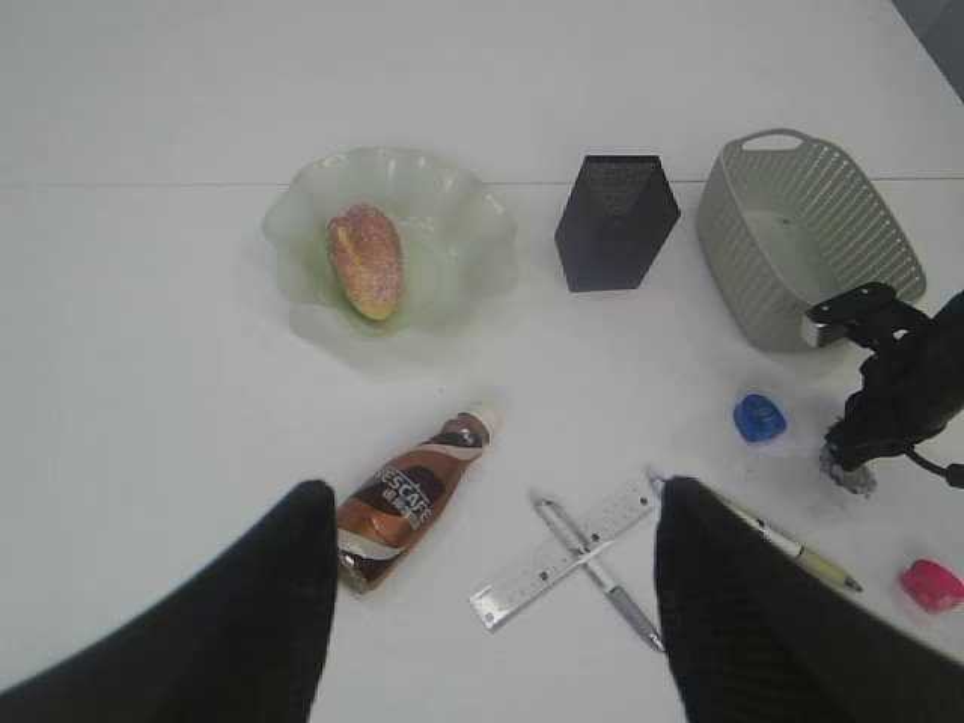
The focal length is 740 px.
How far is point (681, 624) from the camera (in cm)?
10.6
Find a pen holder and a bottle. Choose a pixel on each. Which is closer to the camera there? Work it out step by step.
Pen holder: at (610, 217), depth ≈ 62.4 cm
Bottle: at (389, 512), depth ≈ 50.4 cm
Compare the depths: 50.4 < 62.4
Closer: bottle
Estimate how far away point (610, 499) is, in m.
0.599
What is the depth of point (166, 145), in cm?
72.0
